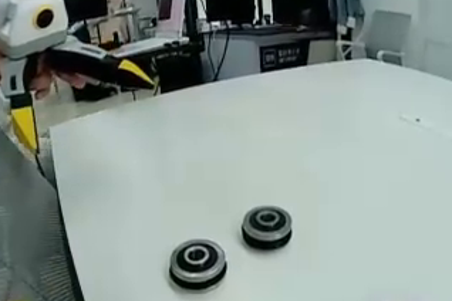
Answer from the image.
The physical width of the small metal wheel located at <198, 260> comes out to 1.6 inches.
